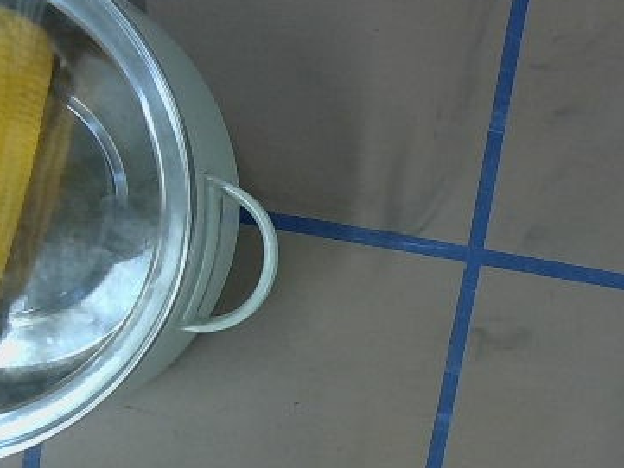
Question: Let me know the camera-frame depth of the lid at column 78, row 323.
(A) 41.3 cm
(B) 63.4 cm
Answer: A

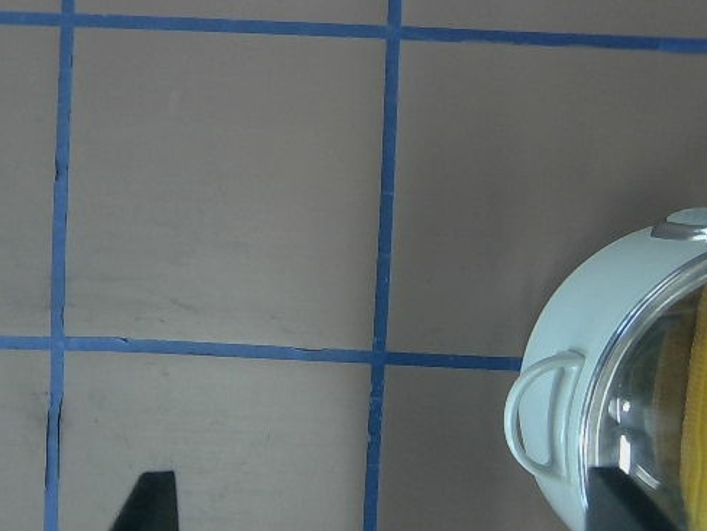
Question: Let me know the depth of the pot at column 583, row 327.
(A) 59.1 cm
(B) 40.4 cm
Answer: B

